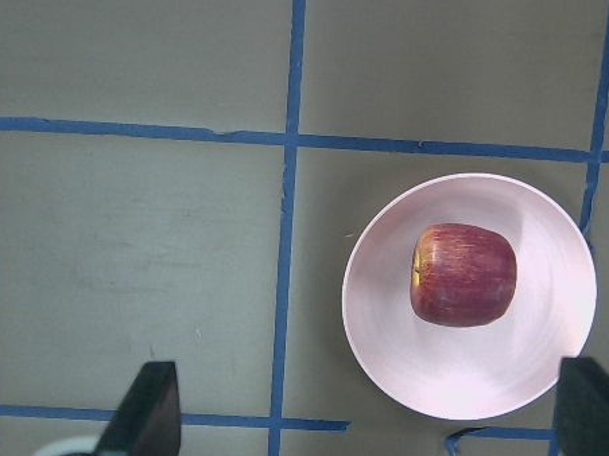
Rotating the image by a full turn, which half holds the bowl seen at column 446, row 373, right or left?
A: left B: right

B

Would the NumPy slice img[:, img.shape[1] // 2:] include the apple seen at column 464, row 265?
A: no B: yes

B

Measuring sideways from the apple seen at column 464, row 265, which edge of the frame, right or left, could a ruler reach in the shortest distance?
A: left B: right

B

Suppose the planner flips the frame vertically. Which side, right or left, holds the bowl seen at column 446, row 373?
A: left B: right

B

